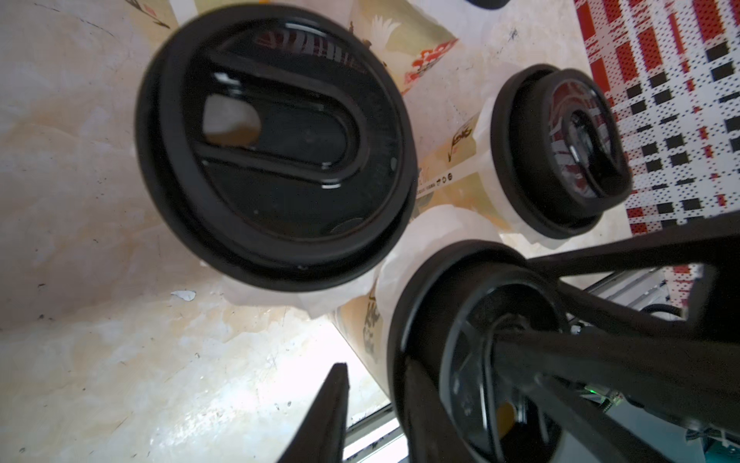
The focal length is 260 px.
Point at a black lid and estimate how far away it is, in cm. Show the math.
Location: (289, 201)
Edges: (138, 148), (413, 148)
Span in the image = 413 − 138 = 275 px
Real span ≈ 7.8 cm
Depth = focal length × real span ÷ span in the image = 260 × 7.8 ÷ 275 = 7.4 cm
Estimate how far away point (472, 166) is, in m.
0.150
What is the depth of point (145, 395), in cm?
19.5
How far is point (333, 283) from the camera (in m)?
0.079
